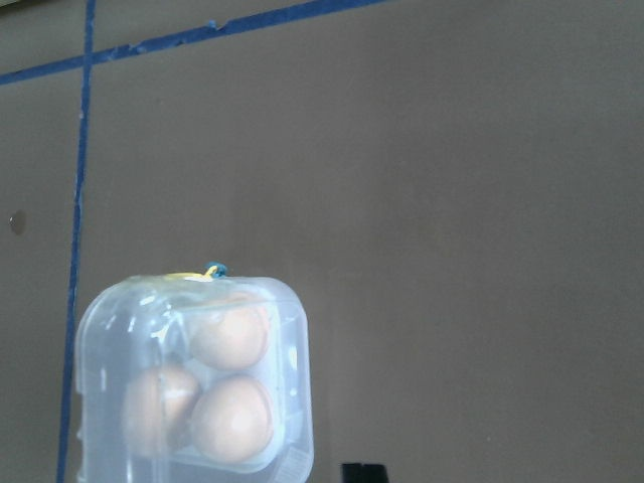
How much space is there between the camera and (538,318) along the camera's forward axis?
0.224 m

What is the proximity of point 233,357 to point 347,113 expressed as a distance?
154mm

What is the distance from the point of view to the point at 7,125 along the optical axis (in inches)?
16.30

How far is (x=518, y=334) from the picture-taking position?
22.7 cm

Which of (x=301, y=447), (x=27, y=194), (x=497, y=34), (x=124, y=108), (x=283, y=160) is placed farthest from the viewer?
(x=27, y=194)

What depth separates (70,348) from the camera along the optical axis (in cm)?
36.2

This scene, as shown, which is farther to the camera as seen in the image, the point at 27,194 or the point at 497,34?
the point at 27,194

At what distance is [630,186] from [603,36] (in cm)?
7.2

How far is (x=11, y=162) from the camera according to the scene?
408 mm

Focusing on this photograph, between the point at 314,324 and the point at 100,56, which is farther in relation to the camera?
the point at 100,56

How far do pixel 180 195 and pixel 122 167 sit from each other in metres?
0.062

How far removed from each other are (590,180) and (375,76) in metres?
0.125

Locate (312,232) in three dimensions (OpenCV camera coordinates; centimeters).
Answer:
(-0.6, -0.4, 27.8)

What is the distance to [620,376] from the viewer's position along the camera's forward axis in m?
0.209

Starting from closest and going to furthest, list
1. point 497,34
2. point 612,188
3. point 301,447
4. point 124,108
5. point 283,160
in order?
point 612,188 → point 497,34 → point 301,447 → point 283,160 → point 124,108

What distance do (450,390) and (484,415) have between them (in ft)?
0.064

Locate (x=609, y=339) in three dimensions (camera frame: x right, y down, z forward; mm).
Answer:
(130, 45, 211)

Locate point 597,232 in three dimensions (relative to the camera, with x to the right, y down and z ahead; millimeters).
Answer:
(127, -3, 215)

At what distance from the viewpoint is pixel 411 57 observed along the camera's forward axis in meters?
0.257

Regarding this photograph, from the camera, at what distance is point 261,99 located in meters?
0.298

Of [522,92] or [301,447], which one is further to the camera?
[301,447]

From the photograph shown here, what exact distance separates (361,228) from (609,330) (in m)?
0.130

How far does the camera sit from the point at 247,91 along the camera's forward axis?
0.303 metres
